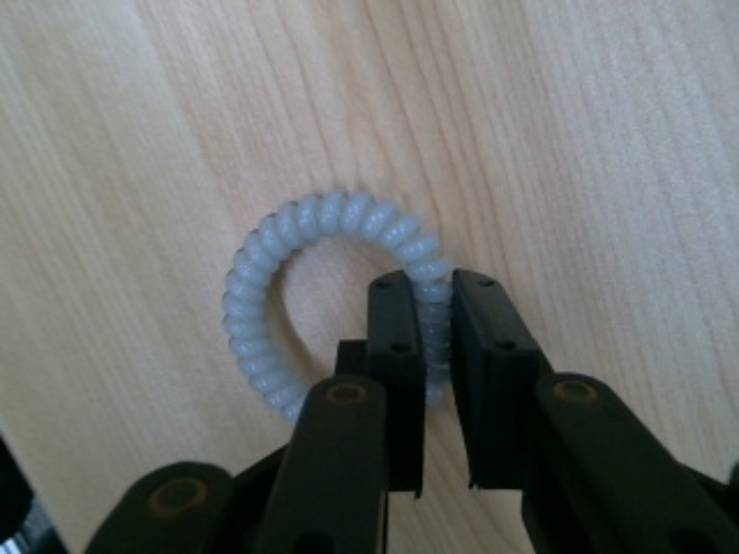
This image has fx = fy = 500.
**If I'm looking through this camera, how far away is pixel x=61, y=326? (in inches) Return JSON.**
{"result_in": 5.0}

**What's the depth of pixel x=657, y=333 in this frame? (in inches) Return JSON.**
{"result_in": 4.4}

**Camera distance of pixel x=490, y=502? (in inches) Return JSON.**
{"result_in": 4.9}

